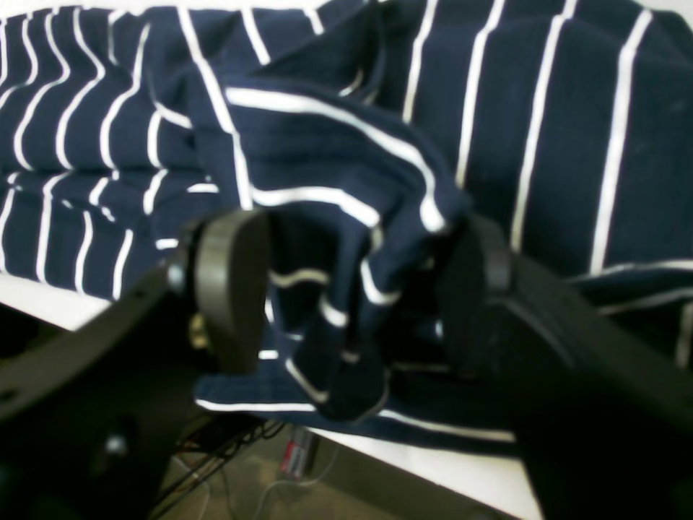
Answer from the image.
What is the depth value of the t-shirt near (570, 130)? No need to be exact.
13 centimeters
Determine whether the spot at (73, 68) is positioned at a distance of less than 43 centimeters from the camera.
yes
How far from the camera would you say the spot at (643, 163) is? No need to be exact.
12 centimeters
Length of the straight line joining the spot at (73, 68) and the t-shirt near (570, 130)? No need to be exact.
25 centimeters
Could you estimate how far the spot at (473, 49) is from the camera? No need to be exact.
14 centimeters
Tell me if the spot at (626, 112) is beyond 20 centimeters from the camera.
no
